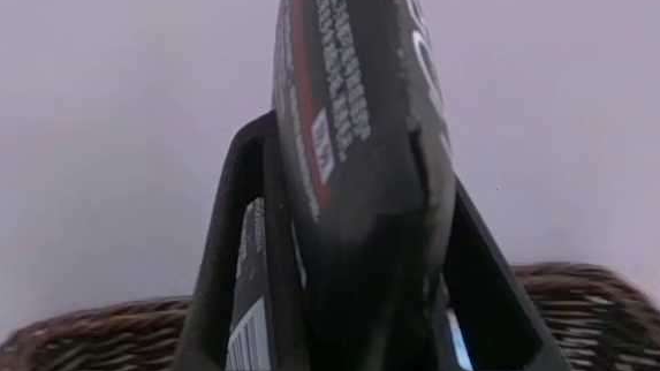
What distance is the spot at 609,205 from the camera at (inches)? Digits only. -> 13.9
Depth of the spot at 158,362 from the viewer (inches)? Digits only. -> 13.6
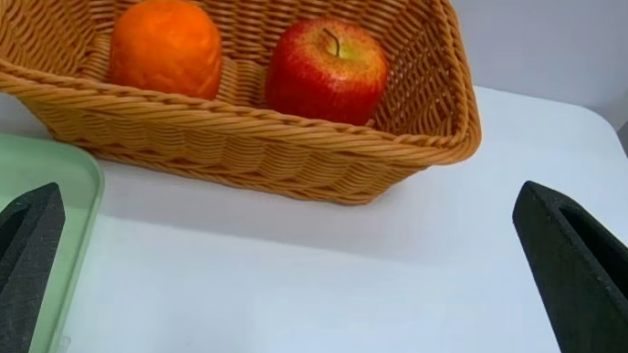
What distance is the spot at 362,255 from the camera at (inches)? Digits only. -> 15.1
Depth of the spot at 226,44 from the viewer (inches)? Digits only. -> 18.5
